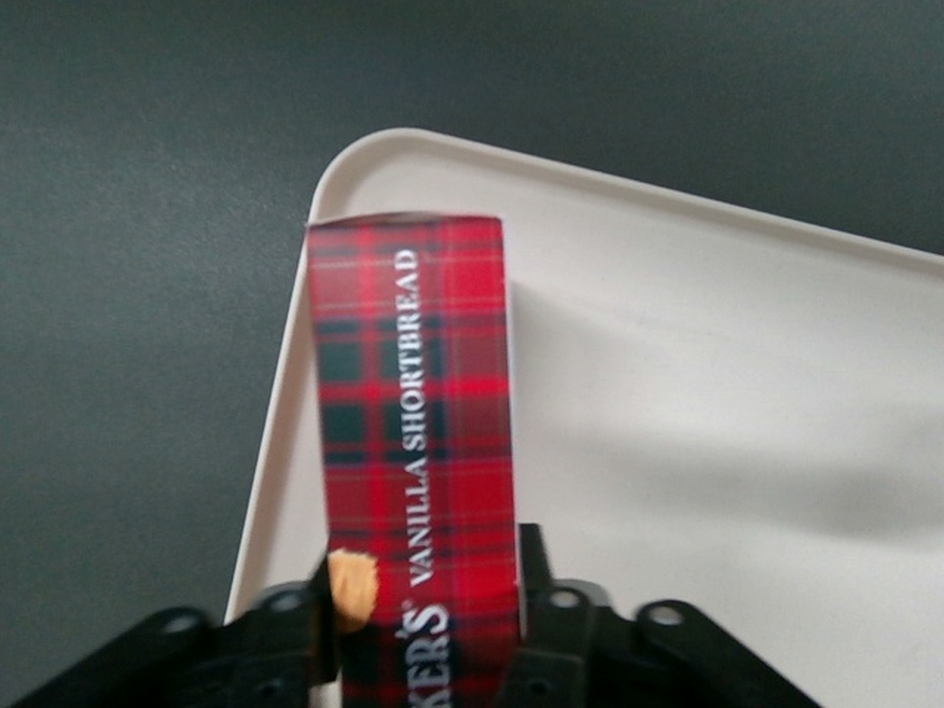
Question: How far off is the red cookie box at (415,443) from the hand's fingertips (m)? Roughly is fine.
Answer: About 0.06 m straight-line.

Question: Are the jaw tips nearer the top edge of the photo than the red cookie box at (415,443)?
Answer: No.

